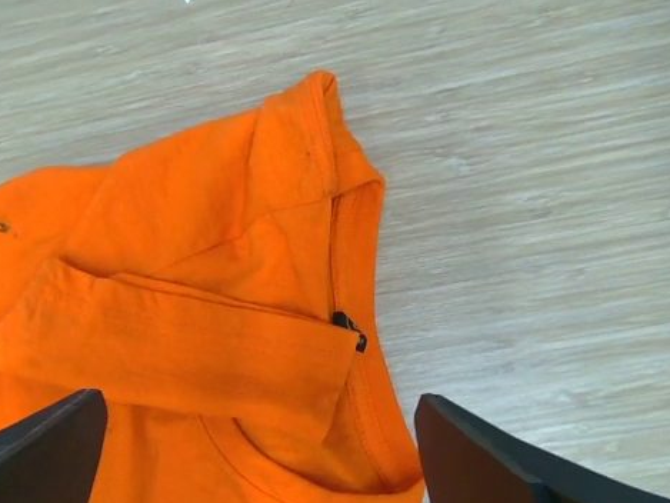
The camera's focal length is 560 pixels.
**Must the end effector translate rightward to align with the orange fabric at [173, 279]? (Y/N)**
N

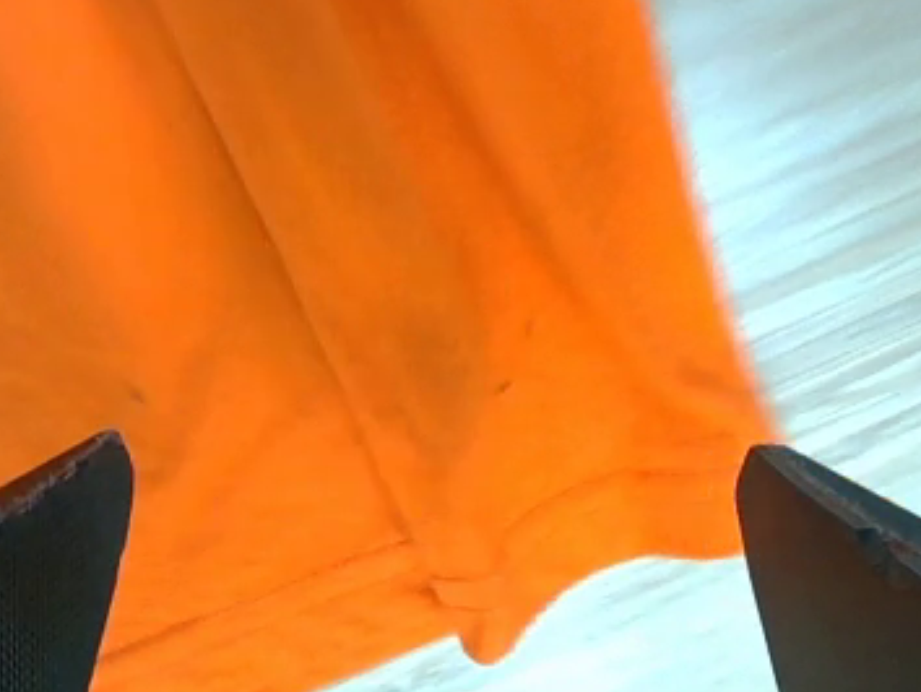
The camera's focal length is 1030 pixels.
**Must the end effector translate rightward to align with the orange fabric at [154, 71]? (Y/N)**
N

